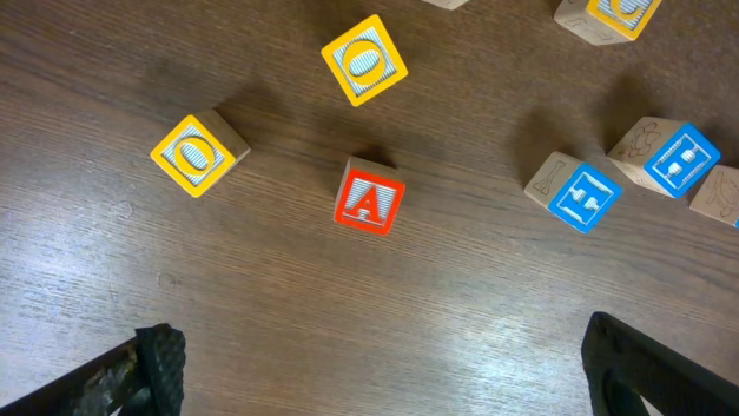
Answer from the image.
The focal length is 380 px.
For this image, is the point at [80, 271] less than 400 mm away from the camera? Yes.
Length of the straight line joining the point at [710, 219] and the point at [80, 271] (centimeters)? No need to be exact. Close to 40 cm.
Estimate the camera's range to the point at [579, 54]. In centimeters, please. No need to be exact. Estimated at 20 cm.
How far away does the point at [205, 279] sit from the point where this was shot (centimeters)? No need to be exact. The camera is 24 cm from the point at [205, 279].
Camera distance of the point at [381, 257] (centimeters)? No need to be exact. That's 24 cm.
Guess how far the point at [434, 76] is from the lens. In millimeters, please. Its depth is about 206 mm.
